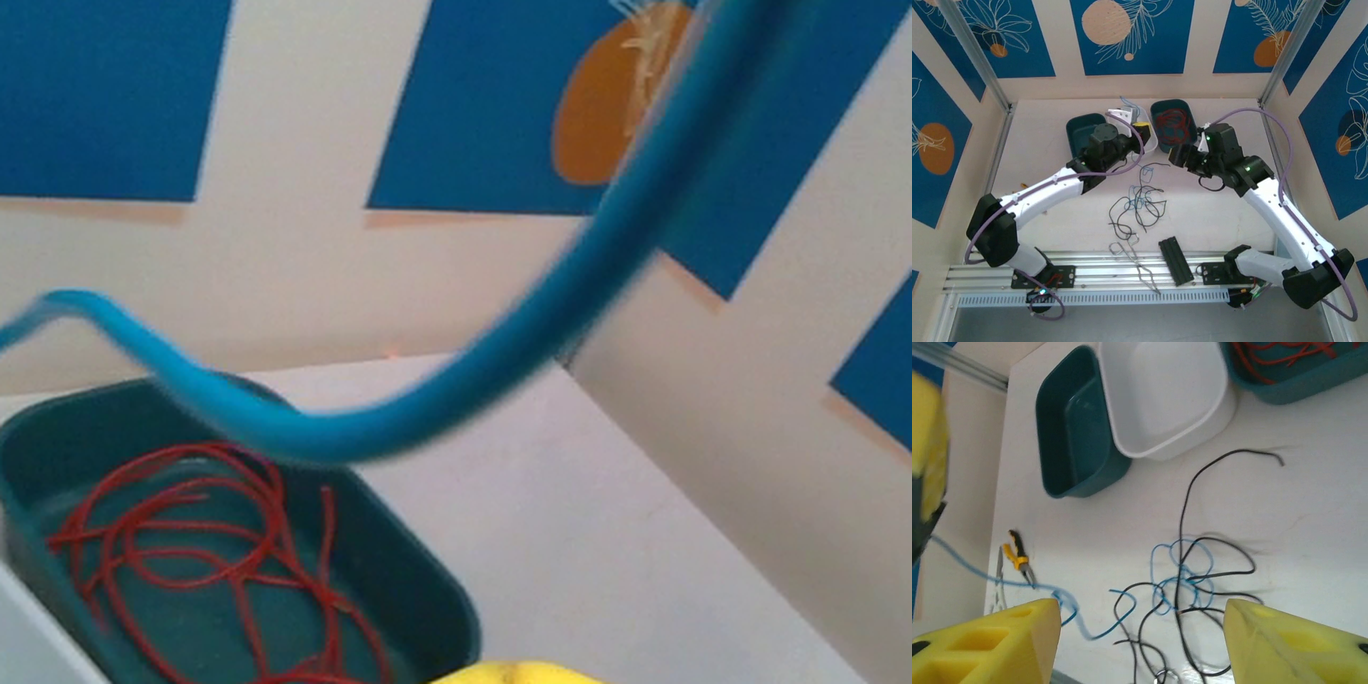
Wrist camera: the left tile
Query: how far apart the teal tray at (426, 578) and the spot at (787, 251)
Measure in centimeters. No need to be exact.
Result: Approximately 42 cm
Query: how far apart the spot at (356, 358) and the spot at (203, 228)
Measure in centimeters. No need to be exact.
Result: Approximately 20 cm
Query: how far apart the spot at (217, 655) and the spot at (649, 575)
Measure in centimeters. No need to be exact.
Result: Approximately 31 cm
